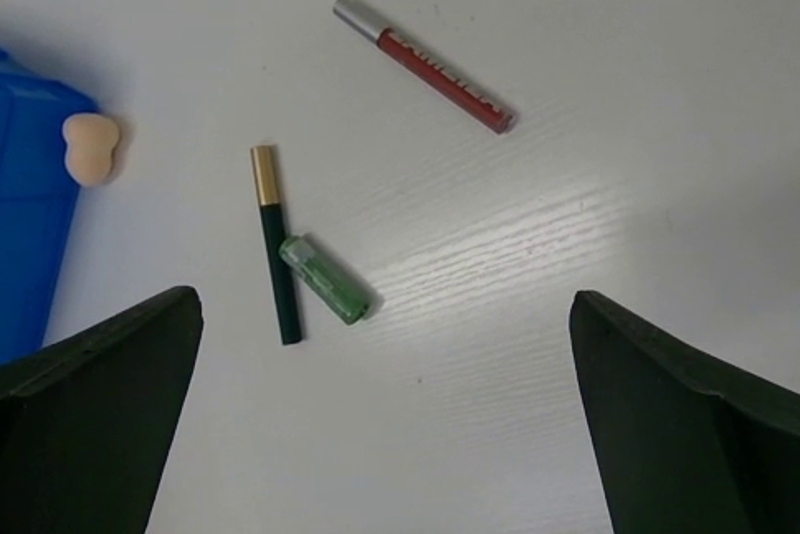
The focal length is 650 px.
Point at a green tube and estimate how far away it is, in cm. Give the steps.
Position in the image: (347, 298)
Edges: (287, 238), (364, 315)
Span in pixels = √((364 − 287)² + (315 − 238)²) = 109 px
True span ≈ 7.0 cm
Depth = focal length × true span / span in pixels = 650 × 7.0 / 109 = 41.7 cm
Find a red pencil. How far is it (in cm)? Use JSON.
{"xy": [351, 10], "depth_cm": 38.6}
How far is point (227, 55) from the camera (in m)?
0.448
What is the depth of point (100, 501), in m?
0.104
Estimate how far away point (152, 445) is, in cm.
12.5
